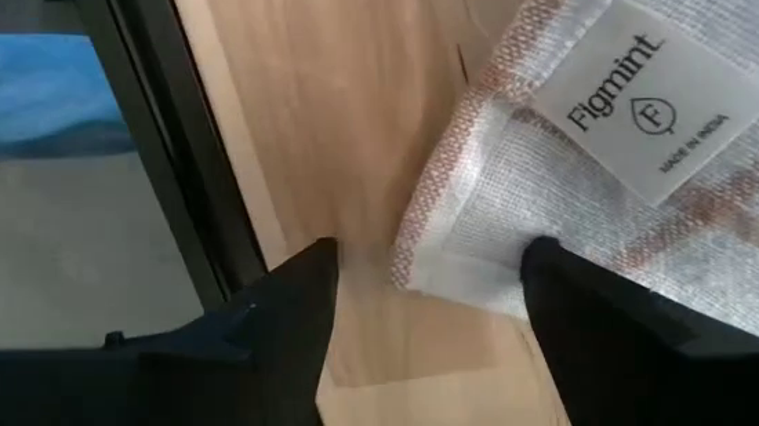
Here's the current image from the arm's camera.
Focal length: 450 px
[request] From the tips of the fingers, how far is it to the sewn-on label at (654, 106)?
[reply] 5.8 centimetres
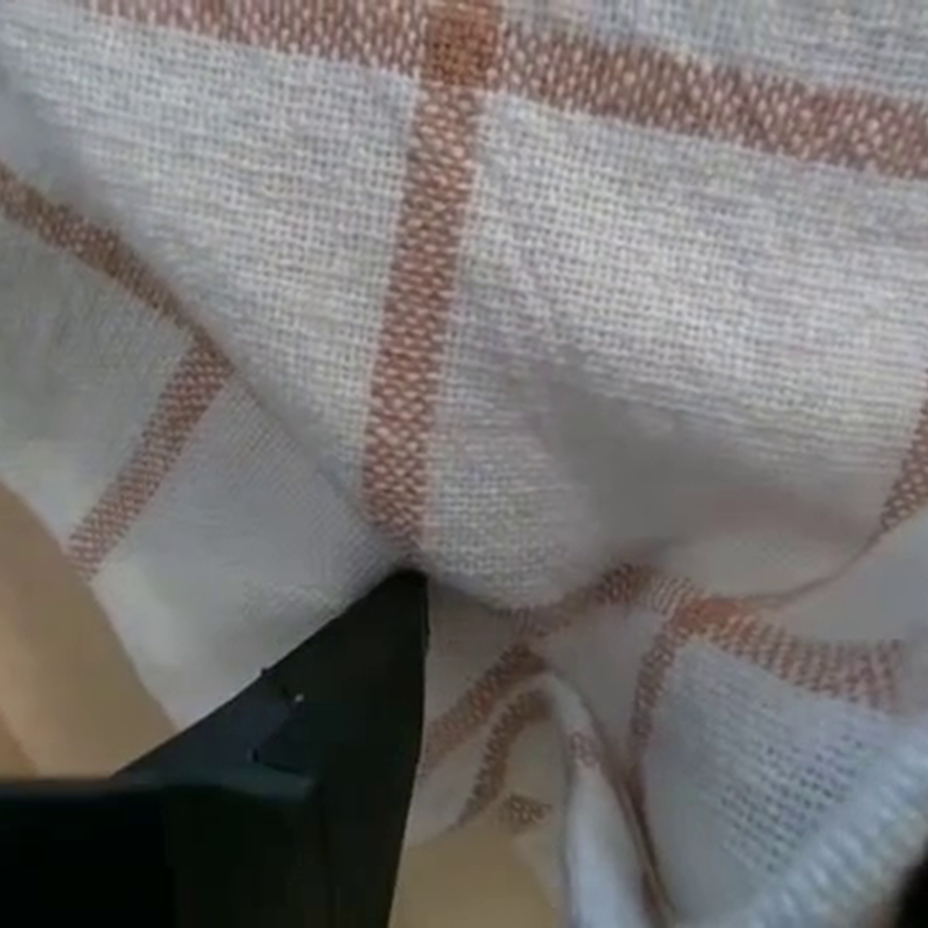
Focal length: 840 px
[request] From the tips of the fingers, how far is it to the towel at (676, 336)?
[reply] 3.9 centimetres
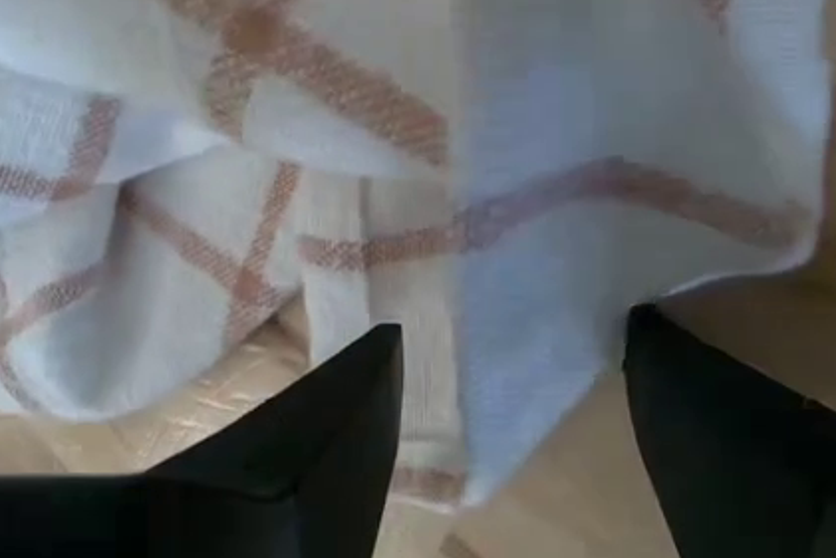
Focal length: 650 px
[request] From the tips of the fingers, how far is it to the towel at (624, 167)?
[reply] 3.5 centimetres
